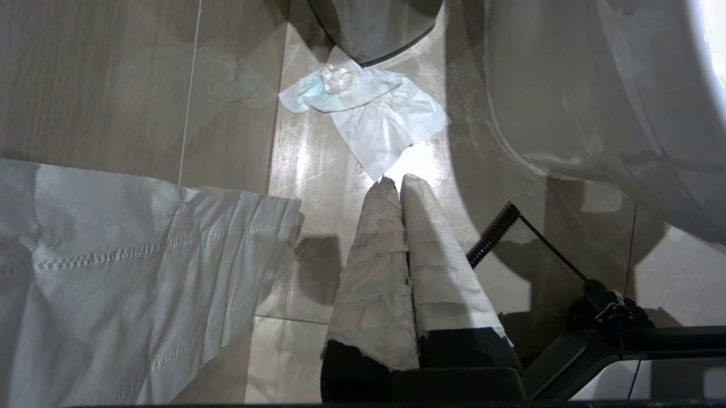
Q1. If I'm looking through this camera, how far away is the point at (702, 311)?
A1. 60.2 centimetres.

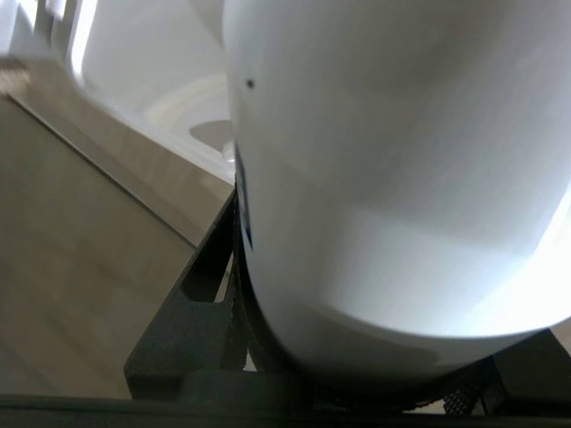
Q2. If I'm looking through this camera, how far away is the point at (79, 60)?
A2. 29.4 centimetres.

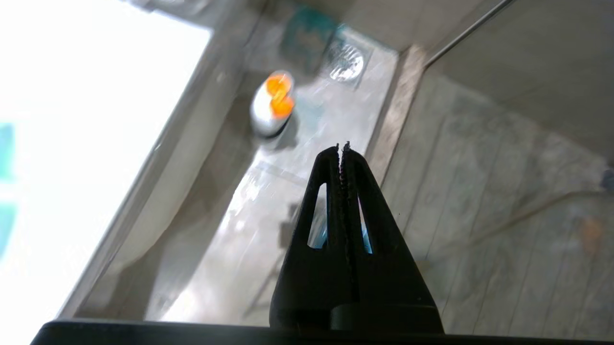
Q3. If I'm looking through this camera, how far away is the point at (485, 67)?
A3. 62.4 centimetres.

